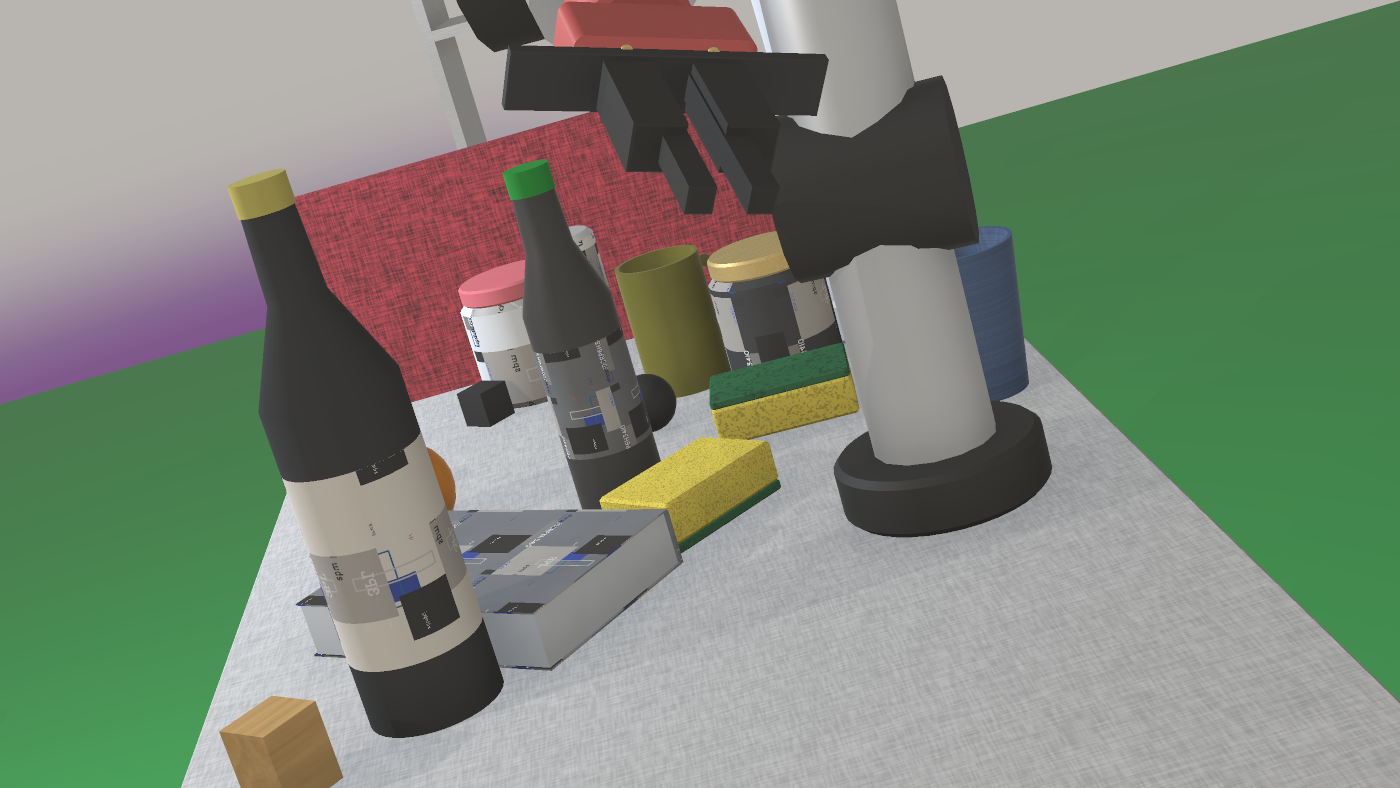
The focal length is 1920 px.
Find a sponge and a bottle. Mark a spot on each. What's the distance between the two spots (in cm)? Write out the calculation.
Sponge: pixel (702, 485), depth: about 117.1 cm
Bottle: pixel (578, 345), depth: about 122.6 cm
Gap in the image plane: about 11.7 cm
Depth gap = 122.6 - 117.1 = 5.5 cm
Straight-line distance = sqrt(gap in the image plane^2 + depth gap^2) = sqrt(11.7^2 + 5.5^2) = 12.9 cm
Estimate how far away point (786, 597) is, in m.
1.06
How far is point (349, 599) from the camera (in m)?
1.00
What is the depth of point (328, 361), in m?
0.97
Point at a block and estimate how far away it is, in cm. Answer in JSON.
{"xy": [485, 403], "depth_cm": 152.6}
